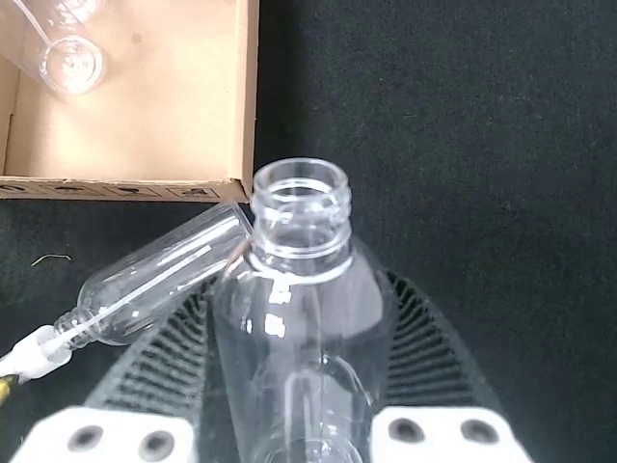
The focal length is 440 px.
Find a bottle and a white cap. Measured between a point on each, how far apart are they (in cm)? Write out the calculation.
Bottle: at (122, 299), depth ≈ 24.0 cm
White cap: at (29, 361), depth ≈ 22.6 cm
Difference in the image plane ≈ 5.2 cm
Depth difference = 24.0 - 22.6 = 1.4 cm
Straight-line distance = sqrt(difference in the image plane^2 + depth difference^2) = sqrt(5.2^2 + 1.4^2) = 5.4 cm
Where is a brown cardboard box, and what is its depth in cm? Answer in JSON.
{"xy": [164, 132], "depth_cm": 26.9}
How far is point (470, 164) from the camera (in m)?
0.260
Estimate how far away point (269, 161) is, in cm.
26.2
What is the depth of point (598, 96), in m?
0.266
